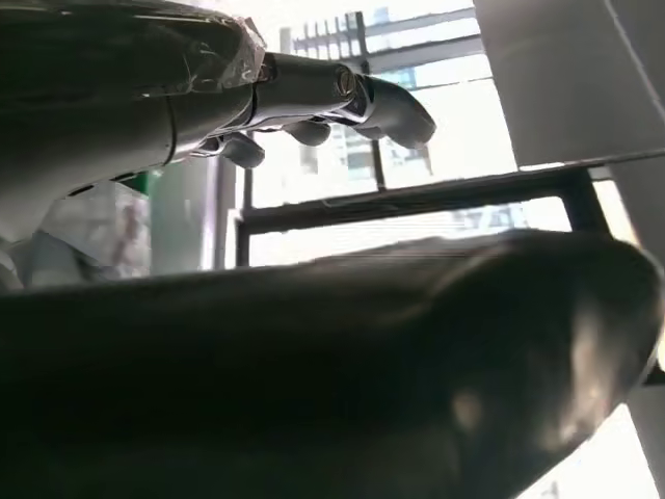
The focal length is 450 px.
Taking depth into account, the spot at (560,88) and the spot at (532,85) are 0.16 m apart.
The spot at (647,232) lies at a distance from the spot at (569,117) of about 0.81 m.
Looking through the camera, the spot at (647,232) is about 2.54 m away.
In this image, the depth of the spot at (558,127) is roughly 2.82 m.
